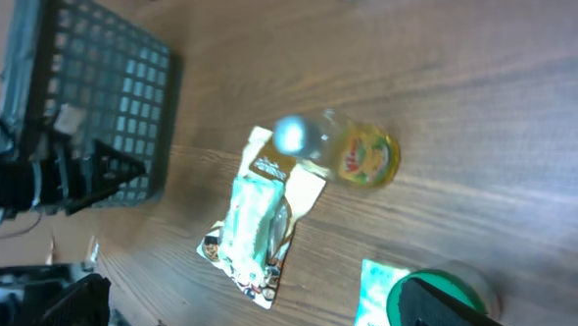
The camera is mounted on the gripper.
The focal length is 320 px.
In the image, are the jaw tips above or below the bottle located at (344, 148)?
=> The jaw tips appear below the bottle located at (344, 148) in the image.
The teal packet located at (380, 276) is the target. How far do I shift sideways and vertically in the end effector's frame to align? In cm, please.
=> You'd move 11.6 centimeters to the right and 14.9 centimeters down.
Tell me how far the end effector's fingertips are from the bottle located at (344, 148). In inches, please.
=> 7.6 inches away.
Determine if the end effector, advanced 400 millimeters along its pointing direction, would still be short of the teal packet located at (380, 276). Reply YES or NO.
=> NO
